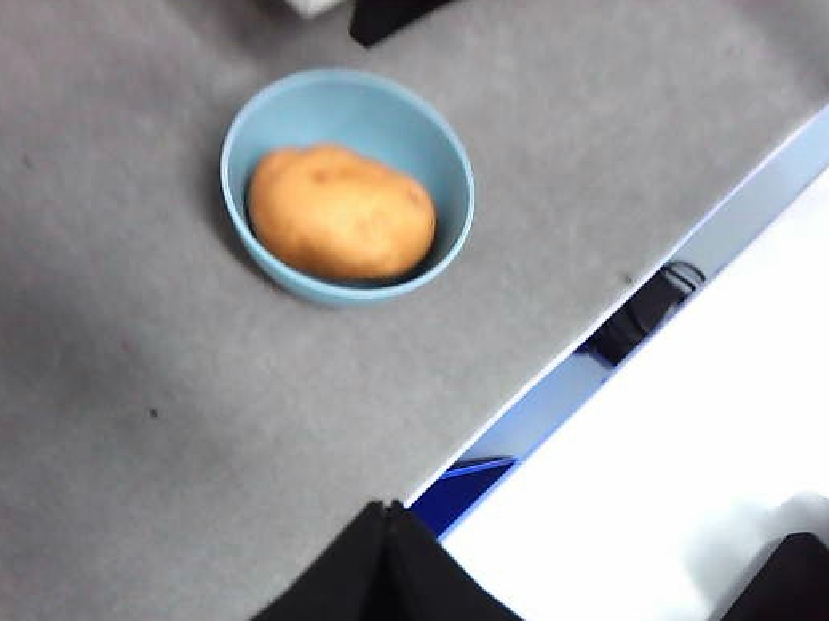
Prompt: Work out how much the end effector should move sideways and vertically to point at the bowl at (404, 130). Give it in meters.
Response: right 0.010 m; up 0.061 m

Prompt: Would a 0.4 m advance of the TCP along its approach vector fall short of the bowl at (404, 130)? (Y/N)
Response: N

